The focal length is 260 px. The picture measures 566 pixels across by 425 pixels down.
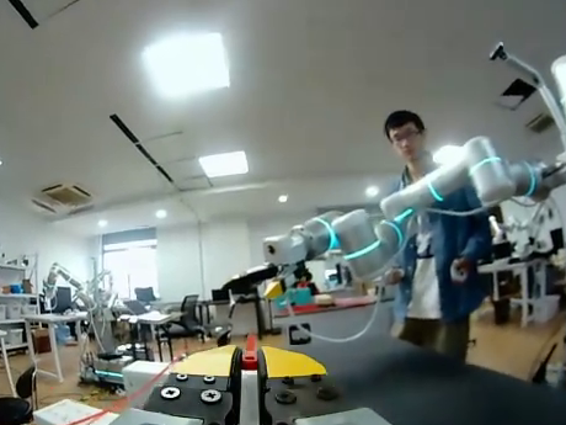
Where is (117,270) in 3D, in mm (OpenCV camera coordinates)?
(-3717, 1260, 4926)

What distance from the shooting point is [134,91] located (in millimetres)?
1810

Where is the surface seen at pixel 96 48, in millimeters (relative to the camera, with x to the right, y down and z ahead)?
(-1265, -1232, 1229)

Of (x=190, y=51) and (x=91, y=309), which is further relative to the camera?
(x=91, y=309)

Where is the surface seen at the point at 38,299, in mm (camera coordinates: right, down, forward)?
(-4178, 1422, 2808)

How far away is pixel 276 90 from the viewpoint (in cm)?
224.6

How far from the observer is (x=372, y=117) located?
285.9 centimetres

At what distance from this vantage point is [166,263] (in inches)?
197.54

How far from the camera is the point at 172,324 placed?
2.767 m

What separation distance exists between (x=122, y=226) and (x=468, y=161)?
5.699m

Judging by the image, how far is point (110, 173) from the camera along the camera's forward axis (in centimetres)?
293.0

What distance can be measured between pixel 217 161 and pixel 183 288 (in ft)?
9.865

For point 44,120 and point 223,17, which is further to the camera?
point 44,120

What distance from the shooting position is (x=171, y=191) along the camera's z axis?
3971mm

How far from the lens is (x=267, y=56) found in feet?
5.960

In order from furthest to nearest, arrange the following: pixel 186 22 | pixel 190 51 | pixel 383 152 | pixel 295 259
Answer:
pixel 383 152 > pixel 190 51 > pixel 186 22 > pixel 295 259

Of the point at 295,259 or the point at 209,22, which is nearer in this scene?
the point at 295,259

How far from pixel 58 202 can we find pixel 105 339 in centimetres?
269.3

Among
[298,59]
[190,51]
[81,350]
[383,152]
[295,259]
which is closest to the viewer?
[295,259]

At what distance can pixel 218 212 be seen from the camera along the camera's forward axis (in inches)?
201.15

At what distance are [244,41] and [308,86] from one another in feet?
2.663

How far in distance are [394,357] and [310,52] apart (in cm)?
210.3

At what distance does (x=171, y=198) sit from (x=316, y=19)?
3501mm
